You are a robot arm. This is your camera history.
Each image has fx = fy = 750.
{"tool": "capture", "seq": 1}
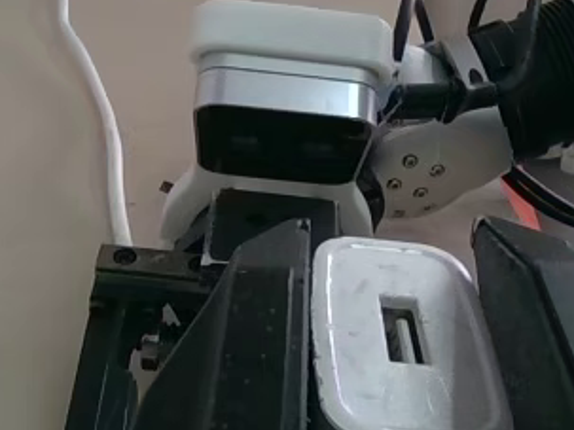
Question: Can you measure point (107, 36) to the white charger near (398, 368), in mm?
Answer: 444 mm.

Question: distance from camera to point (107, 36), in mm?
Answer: 486 mm.

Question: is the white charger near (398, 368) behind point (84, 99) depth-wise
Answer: No.

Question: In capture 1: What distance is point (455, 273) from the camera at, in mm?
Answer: 99 mm.

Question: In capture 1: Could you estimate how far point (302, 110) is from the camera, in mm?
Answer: 175 mm.

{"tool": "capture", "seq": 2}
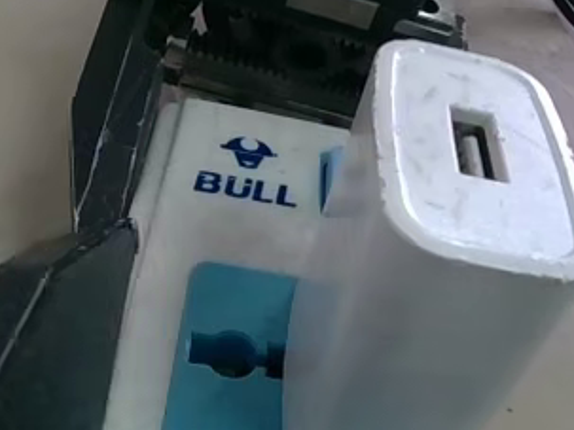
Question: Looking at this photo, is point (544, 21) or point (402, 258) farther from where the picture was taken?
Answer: Point (544, 21).

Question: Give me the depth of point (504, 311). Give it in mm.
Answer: 82 mm.

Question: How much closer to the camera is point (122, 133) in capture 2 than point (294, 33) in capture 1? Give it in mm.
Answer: 34 mm.

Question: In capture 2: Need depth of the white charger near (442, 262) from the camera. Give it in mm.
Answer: 78 mm.

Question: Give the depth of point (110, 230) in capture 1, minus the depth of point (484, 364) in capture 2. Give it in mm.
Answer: 221 mm.

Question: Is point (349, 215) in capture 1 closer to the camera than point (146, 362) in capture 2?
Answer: No.

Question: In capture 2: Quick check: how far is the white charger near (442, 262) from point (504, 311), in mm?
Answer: 10 mm.

